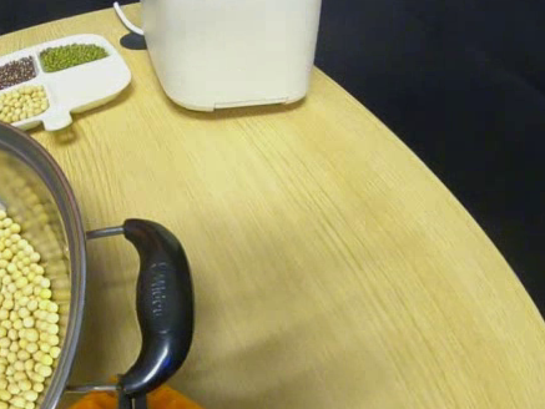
Find the distance between the spot at <102, 156> and the camera.
a: 41.0cm
b: 62.0cm
c: 27.1cm
d: 93.8cm
c
farther from camera: the spot at <364, 186> or the spot at <371, 262>?
a: the spot at <371, 262>
b: the spot at <364, 186>
b
Is it the spot at <423, 40> or the spot at <430, 197> that's farther from the camera?
a: the spot at <430, 197>
b: the spot at <423, 40>
b
What is the distance between the spot at <301, 150> and the spot at <430, 197>, measured point to point?
a: 10.5cm
b: 15.7cm
a
What is the depth value of the spot at <301, 150>?
a: 29.7cm
b: 17.9cm
c: 10.8cm
a
What's the depth to the spot at <342, 33>?
a: 124.5cm
b: 70.2cm
b
how far is the spot at <102, 156> from the spot at <364, 186> in real life
a: 19.0cm
b: 8.8cm
c: 4.1cm
d: 41.1cm
a
